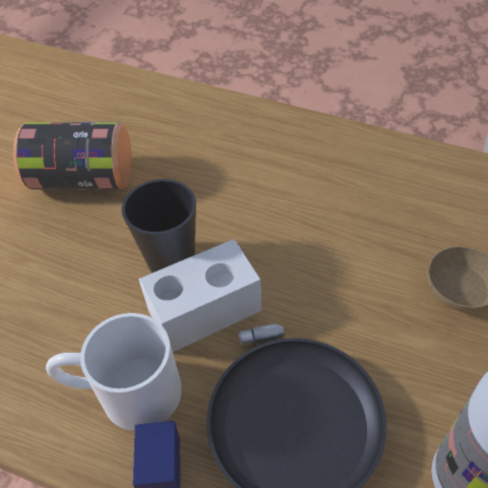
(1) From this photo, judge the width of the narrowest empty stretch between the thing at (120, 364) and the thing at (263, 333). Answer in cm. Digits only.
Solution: 6.2
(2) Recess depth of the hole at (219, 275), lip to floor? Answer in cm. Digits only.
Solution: 1.4
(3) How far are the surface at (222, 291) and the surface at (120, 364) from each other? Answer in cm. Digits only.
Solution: 11.4
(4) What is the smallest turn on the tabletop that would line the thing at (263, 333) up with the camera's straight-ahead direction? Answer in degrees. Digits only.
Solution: 82
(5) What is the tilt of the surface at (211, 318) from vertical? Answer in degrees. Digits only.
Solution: 0
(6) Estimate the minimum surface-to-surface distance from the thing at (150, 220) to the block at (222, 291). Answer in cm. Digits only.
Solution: 1.4
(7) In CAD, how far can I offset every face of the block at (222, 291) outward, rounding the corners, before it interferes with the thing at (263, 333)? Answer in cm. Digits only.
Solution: 1.6
